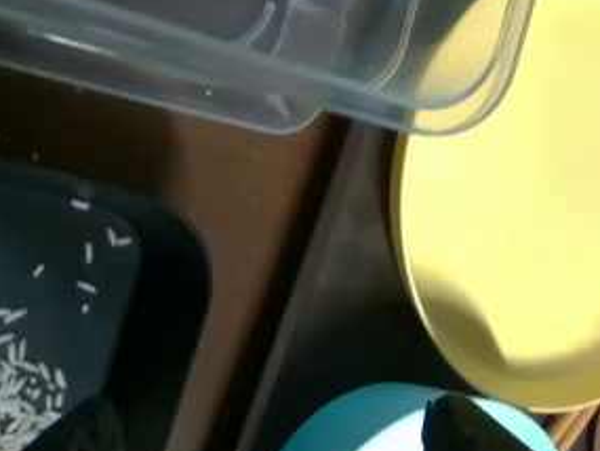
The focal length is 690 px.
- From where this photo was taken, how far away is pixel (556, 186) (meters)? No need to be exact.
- 0.29 meters
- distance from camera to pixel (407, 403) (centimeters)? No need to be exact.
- 23 centimeters
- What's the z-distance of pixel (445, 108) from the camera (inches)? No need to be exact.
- 6 inches
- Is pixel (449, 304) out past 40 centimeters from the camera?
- no
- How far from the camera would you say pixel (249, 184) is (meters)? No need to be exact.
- 0.23 meters
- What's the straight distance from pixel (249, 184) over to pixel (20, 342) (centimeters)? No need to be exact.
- 9 centimeters
